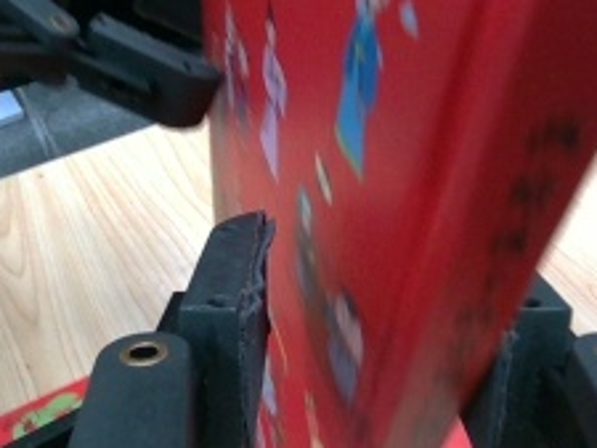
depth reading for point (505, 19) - 48 millimetres
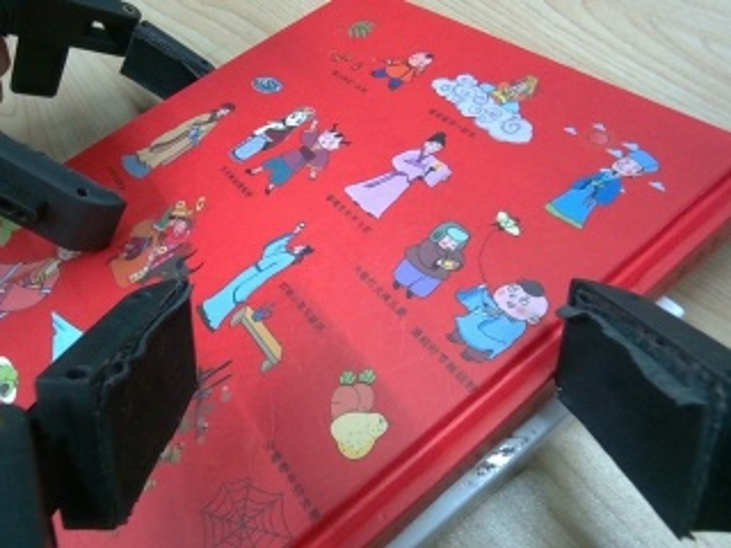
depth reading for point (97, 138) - 230 millimetres
